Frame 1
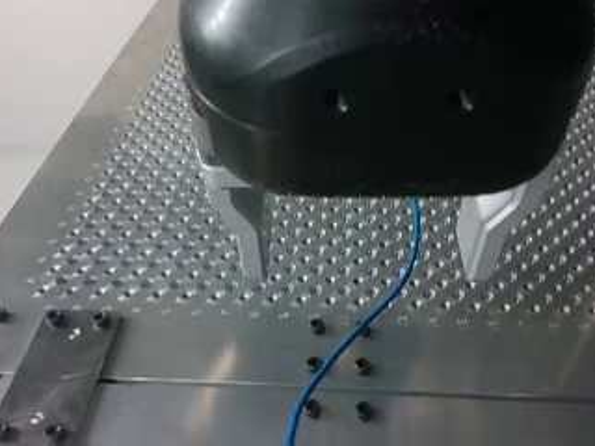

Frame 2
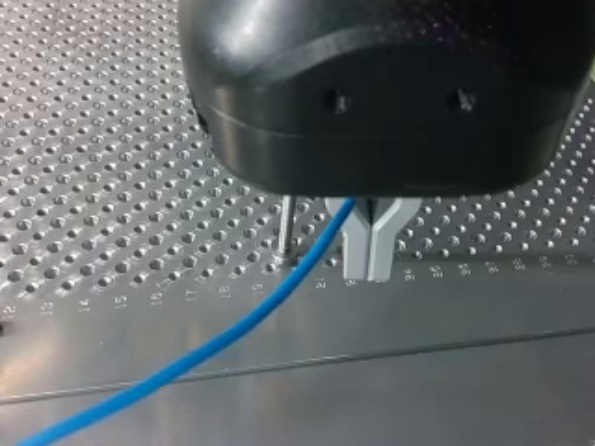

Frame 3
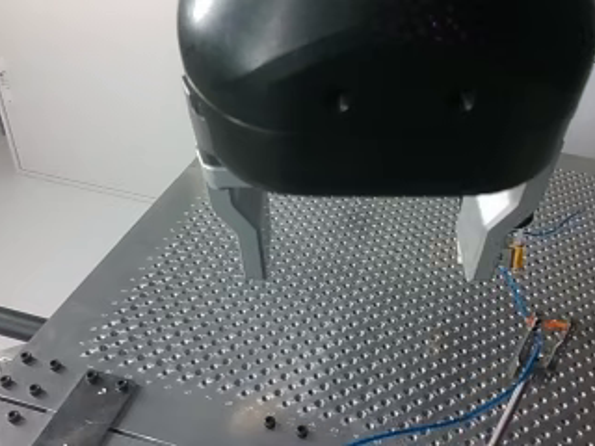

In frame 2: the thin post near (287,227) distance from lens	0.345 meters
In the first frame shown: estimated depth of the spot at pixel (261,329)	0.372 meters
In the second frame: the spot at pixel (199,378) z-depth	0.308 meters
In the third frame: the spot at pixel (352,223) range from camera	0.765 meters
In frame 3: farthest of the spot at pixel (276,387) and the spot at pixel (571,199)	The spot at pixel (571,199)
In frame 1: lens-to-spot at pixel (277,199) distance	0.475 meters
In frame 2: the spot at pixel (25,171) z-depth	0.399 meters
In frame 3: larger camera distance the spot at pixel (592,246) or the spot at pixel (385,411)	The spot at pixel (592,246)
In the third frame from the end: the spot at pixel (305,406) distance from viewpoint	0.323 meters
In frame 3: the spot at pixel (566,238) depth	0.768 meters
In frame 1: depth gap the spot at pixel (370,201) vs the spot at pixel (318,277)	0.065 meters
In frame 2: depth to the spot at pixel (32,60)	0.483 meters
